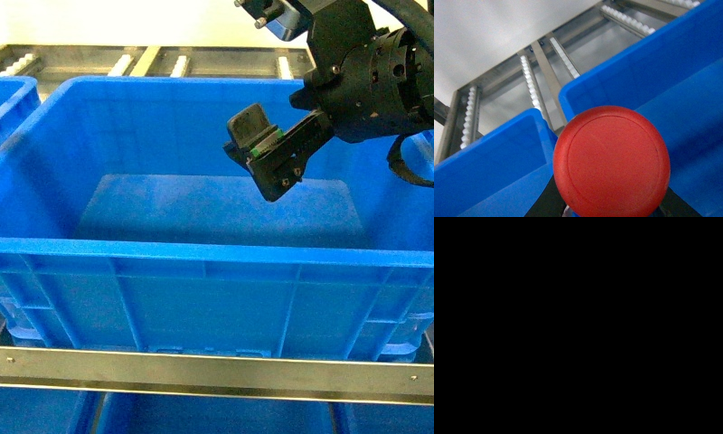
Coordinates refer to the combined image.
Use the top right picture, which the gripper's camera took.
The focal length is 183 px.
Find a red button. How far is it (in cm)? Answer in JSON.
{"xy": [611, 160], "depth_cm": 5.8}
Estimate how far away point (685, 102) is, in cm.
39.1
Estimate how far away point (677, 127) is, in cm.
36.8
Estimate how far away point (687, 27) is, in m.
0.320
